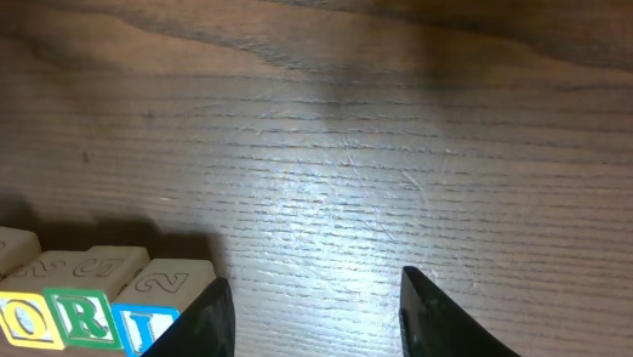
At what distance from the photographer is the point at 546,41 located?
116 mm

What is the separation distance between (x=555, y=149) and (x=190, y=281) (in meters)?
0.142

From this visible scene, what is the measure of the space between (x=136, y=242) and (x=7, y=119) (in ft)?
0.246

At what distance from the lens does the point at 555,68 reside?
0.118 meters

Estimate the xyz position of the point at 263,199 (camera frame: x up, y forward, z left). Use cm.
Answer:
(-0.8, 15.4, 2.1)

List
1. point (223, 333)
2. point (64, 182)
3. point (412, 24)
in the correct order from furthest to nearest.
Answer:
point (64, 182) > point (412, 24) > point (223, 333)

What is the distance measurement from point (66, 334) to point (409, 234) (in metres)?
0.147

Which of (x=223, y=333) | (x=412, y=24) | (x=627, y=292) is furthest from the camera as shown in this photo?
(x=627, y=292)

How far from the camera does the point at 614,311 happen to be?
14.7 centimetres

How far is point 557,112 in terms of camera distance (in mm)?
123

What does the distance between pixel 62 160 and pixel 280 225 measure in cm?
9.9

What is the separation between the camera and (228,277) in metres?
0.173

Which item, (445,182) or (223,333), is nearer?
(223,333)

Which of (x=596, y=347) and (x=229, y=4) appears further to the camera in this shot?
(x=596, y=347)

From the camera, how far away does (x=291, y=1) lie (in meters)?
0.124

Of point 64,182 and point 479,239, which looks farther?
point 64,182

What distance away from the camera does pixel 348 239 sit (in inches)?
6.09

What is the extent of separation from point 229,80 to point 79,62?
0.061 metres

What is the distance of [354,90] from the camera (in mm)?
131

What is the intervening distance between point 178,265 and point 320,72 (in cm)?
10.2

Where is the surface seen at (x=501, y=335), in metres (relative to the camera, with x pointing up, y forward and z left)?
(-0.062, 0.159, -0.073)

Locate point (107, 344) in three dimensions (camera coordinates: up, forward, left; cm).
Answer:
(-6.8, 16.0, 8.6)

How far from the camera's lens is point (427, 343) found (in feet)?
0.251
